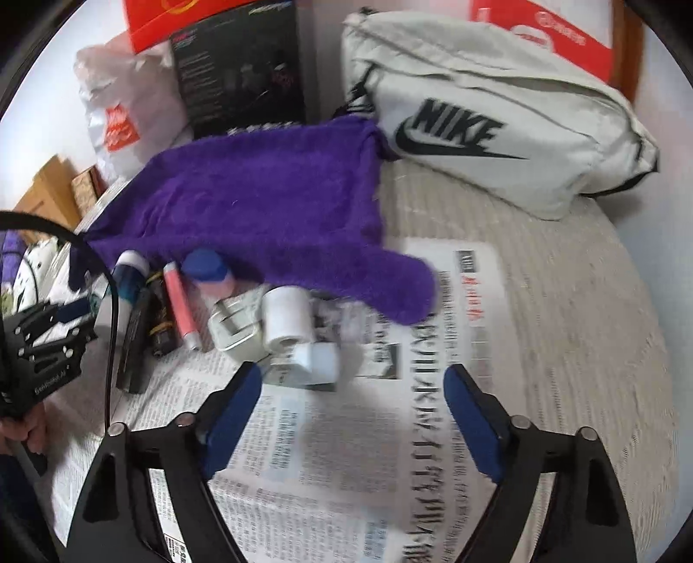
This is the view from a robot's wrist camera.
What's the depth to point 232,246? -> 160 millimeters
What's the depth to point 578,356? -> 145 millimeters
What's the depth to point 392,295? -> 155 millimeters
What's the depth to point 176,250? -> 168 millimeters
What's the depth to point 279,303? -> 145 millimeters
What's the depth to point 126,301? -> 154 millimeters
